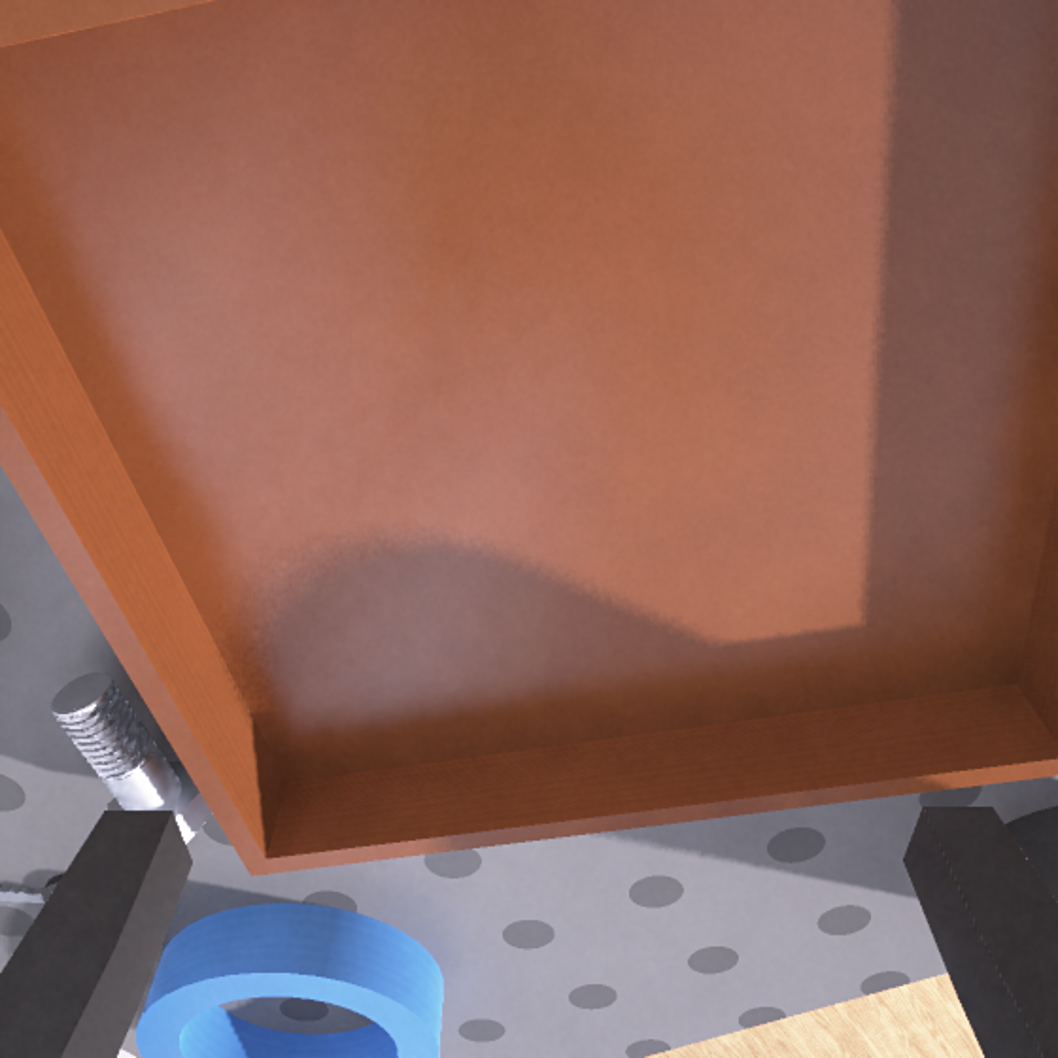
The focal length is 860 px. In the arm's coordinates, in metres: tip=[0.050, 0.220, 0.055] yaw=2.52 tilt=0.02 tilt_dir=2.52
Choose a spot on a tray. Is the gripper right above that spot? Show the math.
Tray: at (543, 399)
Spot straight below the gripper: (530, 426)
Gap right in the picture ≈ 0.003 m
Gap up in the picture ≈ 0.007 m
Picture right, in the arm's axes = (cos(yaw), sin(yaw)) = (cos(2.52), sin(2.52)) = (-0.813, 0.582)
Picture up, in the arm's axes = (-sin(yaw), cos(yaw)) = (-0.582, -0.813)
Move = gap right * picture right + gap up * picture up = 0.003 * (-0.813, 0.582) + 0.007 * (-0.582, -0.813) = (-0.007, -0.004) m
New position = tip + move = (0.050, 0.220) + (-0.007, -0.004) = (0.043, 0.216) m
Length of the move = sqrt((-0.007)^2 + (-0.004)^2) = 0.008 m
Lined up (within 0.02 m)? 0.008 < 0.02, so yes
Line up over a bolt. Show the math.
Bolt: at (127, 752)
Spot straight below the gripper: (530, 426)
Gap right in the picture ≈ -0.106 m
Gap up in the picture ≈ -0.086 m
Picture right, in the arm's axes = (cos(yaw), sin(yaw)) = (cos(2.52), sin(2.52)) = (-0.813, 0.582)
Picture up, in the arm's axes = (-sin(yaw), cos(yaw)) = (-0.582, -0.813)
Move = gap right * picture right + gap up * picture up = -0.106 * (-0.813, 0.582) + (-0.086) * (-0.582, -0.813) = (0.136, 0.008) m
New position = tip + move = (0.050, 0.220) + (0.136, 0.008) = (0.186, 0.228) m
Length of the move = sqrt(0.136^2 + 0.008^2) = 0.136 m
Already lined up (within 0.02 m)? 0.136 >= 0.02, so no
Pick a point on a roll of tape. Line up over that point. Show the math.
Roll of tape: at (291, 966)
Spot straight below the gripper: (530, 426)
Gap right in the picture ≈ -0.079 m
Gap up in the picture ≈ -0.182 m
Picture right, in the arm's axes = (cos(yaw), sin(yaw)) = (cos(2.52), sin(2.52)) = (-0.813, 0.582)
Picture up, in the arm's axes = (-sin(yaw), cos(yaw)) = (-0.582, -0.813)
Move = gap right * picture right + gap up * picture up = -0.079 * (-0.813, 0.582) + (-0.182) * (-0.582, -0.813) = (0.170, 0.102) m
New position = tip + move = (0.050, 0.220) + (0.170, 0.102) = (0.220, 0.322) m
Length of the move = sqrt(0.170^2 + 0.102^2) = 0.198 m
Already lined up (within 0.02 m)? 0.198 >= 0.02, so no
